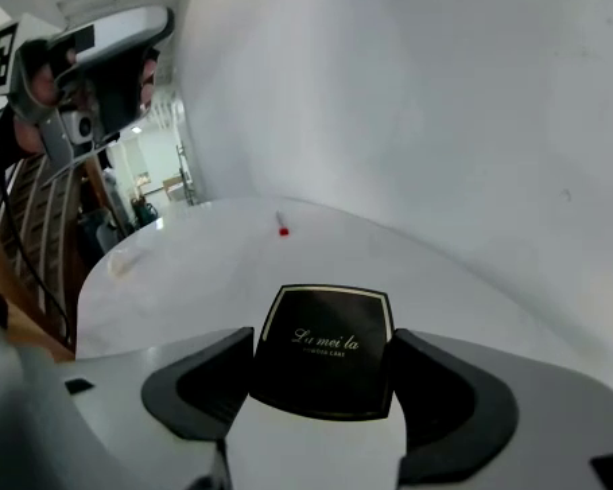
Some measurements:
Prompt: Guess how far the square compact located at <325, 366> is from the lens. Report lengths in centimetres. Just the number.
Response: 9.4

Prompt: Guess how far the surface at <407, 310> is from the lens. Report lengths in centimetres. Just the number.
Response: 20.8

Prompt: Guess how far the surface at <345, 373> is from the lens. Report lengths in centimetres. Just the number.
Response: 9.2

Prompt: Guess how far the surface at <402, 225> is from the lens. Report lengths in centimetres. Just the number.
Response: 32.4

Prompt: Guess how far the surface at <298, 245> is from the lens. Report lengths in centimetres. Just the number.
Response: 36.0

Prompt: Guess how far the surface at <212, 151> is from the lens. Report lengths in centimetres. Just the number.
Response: 145.0

